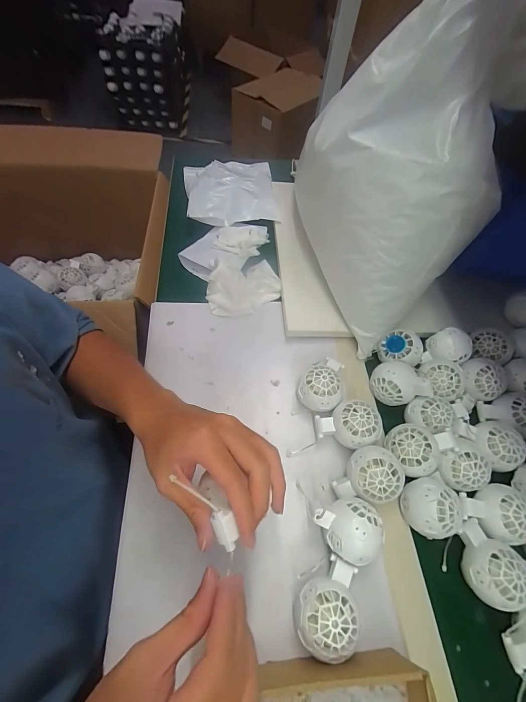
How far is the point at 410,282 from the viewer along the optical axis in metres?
0.426

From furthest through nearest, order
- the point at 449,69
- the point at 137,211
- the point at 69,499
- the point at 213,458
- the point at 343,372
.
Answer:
the point at 137,211, the point at 343,372, the point at 449,69, the point at 69,499, the point at 213,458

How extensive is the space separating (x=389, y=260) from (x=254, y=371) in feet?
0.801

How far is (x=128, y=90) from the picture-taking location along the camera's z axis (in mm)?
2069

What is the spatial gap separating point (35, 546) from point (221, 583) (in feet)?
0.558

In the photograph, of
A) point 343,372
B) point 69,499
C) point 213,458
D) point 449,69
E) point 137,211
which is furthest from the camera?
point 137,211

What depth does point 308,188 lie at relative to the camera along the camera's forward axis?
45.0 cm

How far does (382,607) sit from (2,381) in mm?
424

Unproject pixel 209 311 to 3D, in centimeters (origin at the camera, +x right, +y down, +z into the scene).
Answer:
(-9.0, -6.6, 52.3)

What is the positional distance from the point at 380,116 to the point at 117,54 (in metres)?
2.480

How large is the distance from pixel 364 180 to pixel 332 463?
35.4cm

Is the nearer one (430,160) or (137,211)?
(430,160)

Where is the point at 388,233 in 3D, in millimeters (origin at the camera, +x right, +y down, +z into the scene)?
(158, -147, 393)

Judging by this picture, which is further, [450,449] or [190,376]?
[190,376]

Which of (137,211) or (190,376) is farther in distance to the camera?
(137,211)

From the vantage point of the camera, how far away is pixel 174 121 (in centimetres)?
219.1

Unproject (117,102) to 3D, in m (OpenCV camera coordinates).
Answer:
(-0.999, -1.705, 2.140)

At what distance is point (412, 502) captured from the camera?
1.183 ft

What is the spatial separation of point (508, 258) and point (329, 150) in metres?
0.379

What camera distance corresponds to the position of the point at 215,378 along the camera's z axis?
1.528ft

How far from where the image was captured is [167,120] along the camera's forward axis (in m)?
2.174

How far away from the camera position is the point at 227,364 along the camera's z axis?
48.1 centimetres

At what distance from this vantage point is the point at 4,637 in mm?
234
